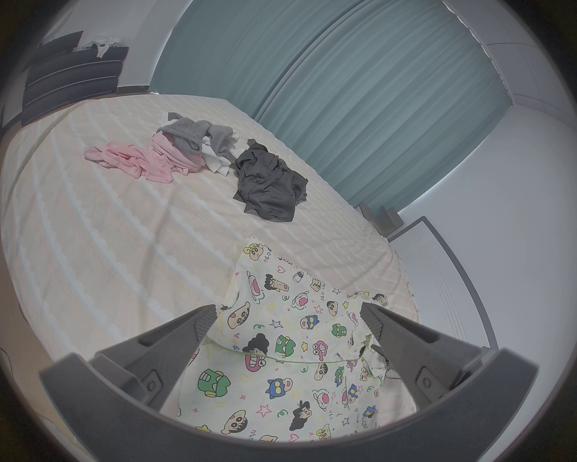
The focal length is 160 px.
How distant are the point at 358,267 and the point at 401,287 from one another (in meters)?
0.279

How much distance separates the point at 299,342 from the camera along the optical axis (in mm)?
291

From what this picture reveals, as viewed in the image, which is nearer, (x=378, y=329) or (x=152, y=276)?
(x=378, y=329)

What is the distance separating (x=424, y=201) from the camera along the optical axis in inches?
49.11

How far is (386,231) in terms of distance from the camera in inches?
55.72

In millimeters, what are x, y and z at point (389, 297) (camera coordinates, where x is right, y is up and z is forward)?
(462, -300, 601)

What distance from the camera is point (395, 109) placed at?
954 mm

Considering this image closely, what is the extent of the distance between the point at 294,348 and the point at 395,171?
1.703 metres

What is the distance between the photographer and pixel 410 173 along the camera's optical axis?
1.277 m

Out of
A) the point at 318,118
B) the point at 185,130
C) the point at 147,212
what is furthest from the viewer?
the point at 318,118

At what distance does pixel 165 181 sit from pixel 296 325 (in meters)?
0.454

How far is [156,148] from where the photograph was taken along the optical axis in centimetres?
28.6

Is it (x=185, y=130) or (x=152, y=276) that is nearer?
(x=152, y=276)

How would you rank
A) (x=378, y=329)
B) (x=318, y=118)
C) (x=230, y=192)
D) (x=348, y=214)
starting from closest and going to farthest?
1. (x=378, y=329)
2. (x=230, y=192)
3. (x=348, y=214)
4. (x=318, y=118)

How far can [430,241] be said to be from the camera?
0.963 m

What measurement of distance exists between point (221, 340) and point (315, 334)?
22.5 cm

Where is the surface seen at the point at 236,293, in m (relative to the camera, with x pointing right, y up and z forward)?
(-0.098, -0.117, 0.274)

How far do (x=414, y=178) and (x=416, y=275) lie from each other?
1023 mm

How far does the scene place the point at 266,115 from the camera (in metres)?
1.219

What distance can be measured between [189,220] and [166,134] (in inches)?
9.45

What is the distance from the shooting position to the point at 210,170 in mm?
437

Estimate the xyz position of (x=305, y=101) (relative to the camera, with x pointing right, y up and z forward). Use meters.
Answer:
(0.150, 1.126, 1.103)
